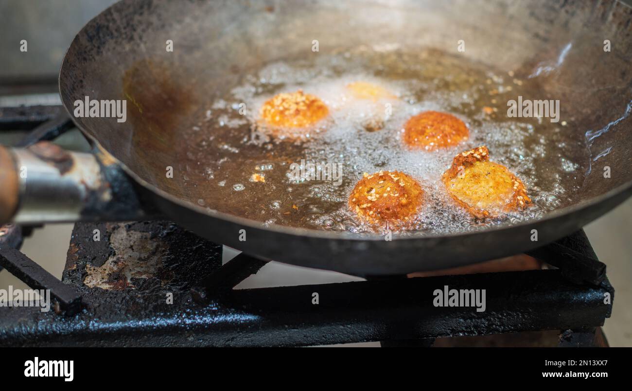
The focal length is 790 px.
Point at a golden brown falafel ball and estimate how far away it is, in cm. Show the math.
Location: (484, 185)
Edge pixels: (450, 166), (524, 206)
Span in the image = √((524 - 450)² + (206 - 166)²) = 84 px
Real span ≈ 5.0 cm
Distance from the camera = focal length × real span / span in the image = 790 × 5.0 / 84 = 47.0 cm
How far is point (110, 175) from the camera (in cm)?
38.7
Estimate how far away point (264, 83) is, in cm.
59.8
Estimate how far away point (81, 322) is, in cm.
43.6
